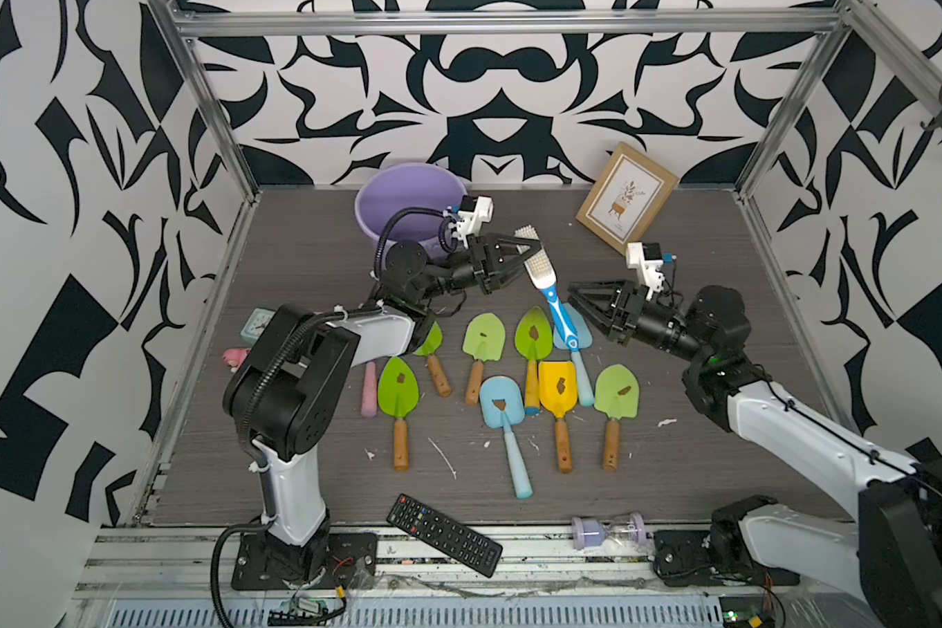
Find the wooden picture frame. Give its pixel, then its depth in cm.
(632, 192), 108.3 cm
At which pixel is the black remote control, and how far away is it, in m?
(453, 539), 0.758 m
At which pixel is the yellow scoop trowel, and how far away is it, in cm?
(558, 381), 92.4 cm
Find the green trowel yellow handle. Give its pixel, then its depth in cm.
(533, 331), 98.8 cm
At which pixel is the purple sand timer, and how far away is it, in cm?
(585, 532), 74.9 cm
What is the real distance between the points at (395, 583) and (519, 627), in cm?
18.0
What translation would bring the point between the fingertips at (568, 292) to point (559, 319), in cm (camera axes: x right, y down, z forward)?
-1.5, 3.8, -0.7
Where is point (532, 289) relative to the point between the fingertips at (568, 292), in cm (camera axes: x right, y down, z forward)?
-5.1, -0.4, 0.6
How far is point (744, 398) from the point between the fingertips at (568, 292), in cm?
25.6
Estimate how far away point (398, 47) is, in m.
0.997
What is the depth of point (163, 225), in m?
0.949
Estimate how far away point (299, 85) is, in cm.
105.4
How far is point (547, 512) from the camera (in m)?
0.804
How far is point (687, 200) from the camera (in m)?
1.242
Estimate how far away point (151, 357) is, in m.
0.914
